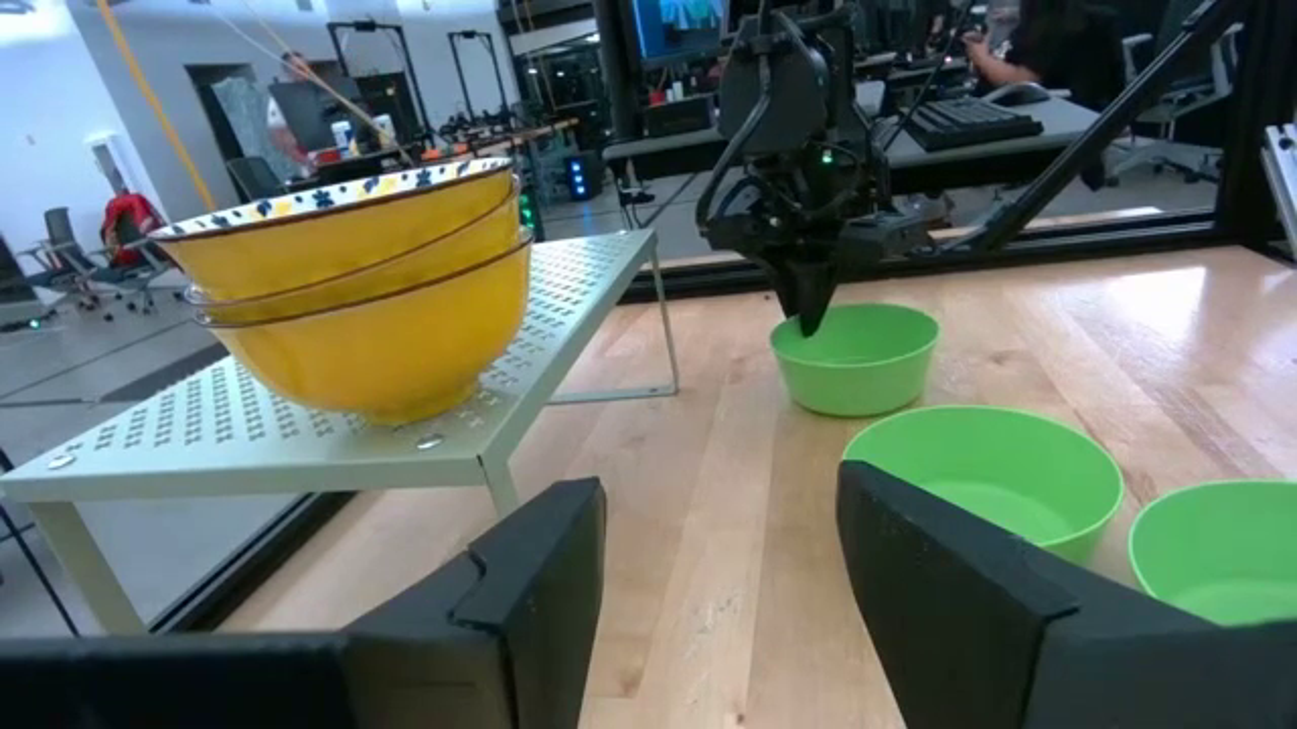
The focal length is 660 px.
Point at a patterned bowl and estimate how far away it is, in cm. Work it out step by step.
Location: (286, 241)
Edge pixels: (180, 266), (508, 193)
Apparent size = √((508 − 180)² + (266 − 193)²) = 336 px
Real size ≈ 10.0 cm
Depth = focal length × real size ÷ apparent size = 660 × 10.0 ÷ 336 = 19.6 cm
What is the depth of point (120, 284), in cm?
439.2
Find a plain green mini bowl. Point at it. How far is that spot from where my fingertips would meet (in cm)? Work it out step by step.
Where the fingertips would meet: at (714, 486), depth ≈ 11.0 cm
Plain green mini bowl: at (998, 458), depth ≈ 34.7 cm
Ahead = object depth − fingertip depth = 34.7 − 11.0 = 23.7 cm
Right of the fingertips ≈ 17.3 cm
Down from the fingertips ≈ 2.7 cm
Straight-line distance = √(ahead² + right² + down²) = √(23.7² + 17.3² + 2.7²) = 29.5 cm
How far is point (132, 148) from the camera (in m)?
3.809
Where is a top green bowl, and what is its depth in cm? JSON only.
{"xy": [1212, 535], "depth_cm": 26.5}
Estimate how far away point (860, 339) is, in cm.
51.5
